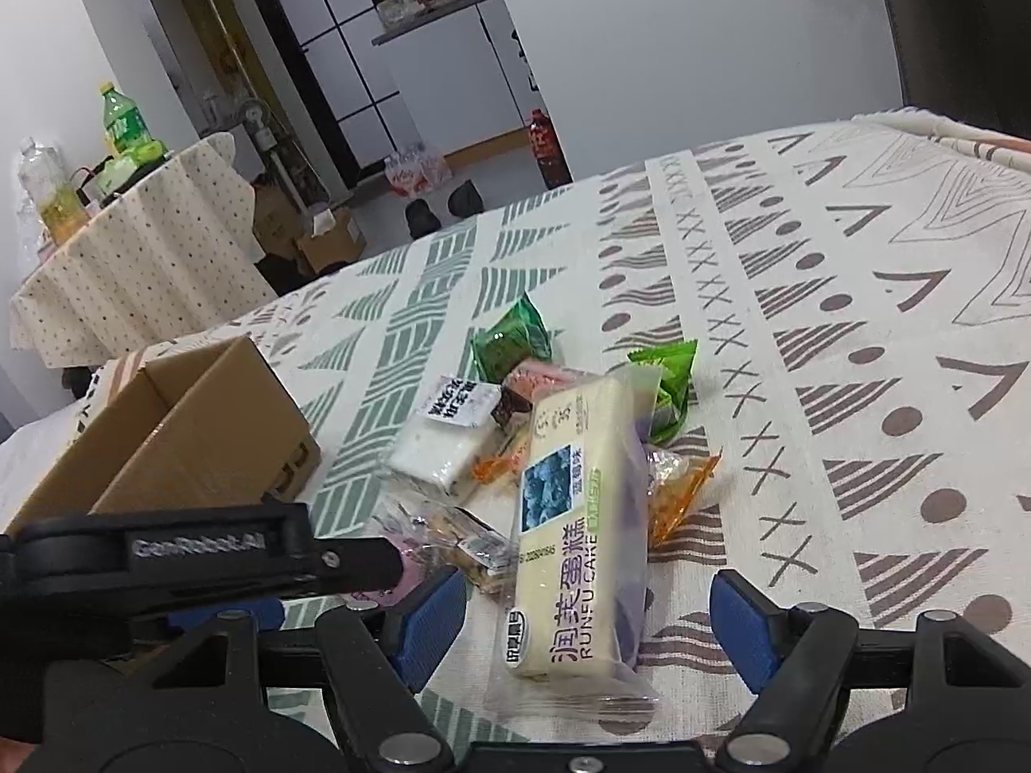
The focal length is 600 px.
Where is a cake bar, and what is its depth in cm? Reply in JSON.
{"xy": [569, 540], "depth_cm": 19.4}
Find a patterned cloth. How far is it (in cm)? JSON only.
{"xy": [927, 357], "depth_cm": 23.8}
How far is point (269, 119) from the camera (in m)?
2.606
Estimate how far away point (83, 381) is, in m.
1.203
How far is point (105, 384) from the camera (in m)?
0.687
